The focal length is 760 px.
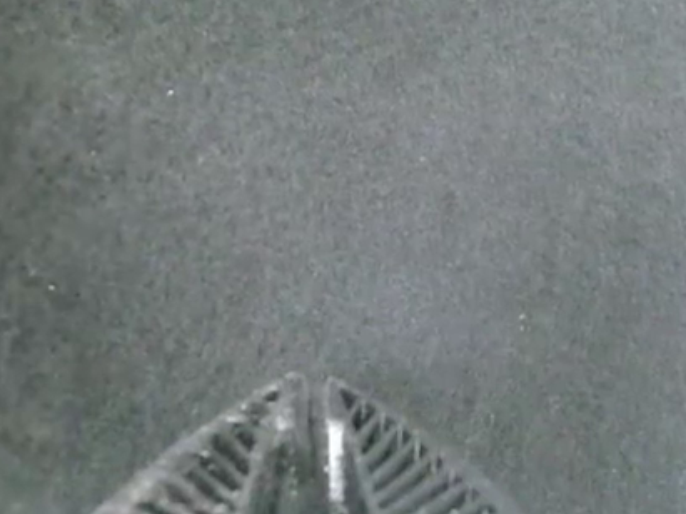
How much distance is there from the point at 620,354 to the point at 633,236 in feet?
0.104

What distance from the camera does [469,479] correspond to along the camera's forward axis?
0.101 m

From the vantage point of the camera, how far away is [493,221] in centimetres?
18.1

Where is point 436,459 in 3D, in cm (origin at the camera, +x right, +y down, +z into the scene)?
(1.3, 2.9, 10.6)

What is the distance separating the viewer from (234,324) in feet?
0.505

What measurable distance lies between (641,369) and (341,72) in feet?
0.342

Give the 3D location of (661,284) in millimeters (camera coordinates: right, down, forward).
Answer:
(83, 7, 196)

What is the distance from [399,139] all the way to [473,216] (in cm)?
2.5

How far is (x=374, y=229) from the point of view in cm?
16.9

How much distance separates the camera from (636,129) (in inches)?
7.97

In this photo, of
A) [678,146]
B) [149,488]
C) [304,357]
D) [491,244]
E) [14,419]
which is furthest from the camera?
[678,146]

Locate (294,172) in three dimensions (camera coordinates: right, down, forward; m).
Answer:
(-0.010, -0.018, 0.165)

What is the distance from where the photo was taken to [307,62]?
17.2cm

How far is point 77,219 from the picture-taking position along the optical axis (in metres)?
0.148

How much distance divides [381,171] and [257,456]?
0.275ft

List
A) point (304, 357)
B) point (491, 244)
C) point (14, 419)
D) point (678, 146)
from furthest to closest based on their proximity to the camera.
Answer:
point (678, 146)
point (491, 244)
point (304, 357)
point (14, 419)

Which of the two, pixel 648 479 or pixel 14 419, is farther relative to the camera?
pixel 648 479

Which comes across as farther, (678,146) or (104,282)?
(678,146)

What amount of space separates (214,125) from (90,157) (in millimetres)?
26

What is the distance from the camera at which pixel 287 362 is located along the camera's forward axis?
0.156 metres

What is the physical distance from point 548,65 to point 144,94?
4.02 inches

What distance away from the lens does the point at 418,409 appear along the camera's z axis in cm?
16.4

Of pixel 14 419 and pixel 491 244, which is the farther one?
pixel 491 244
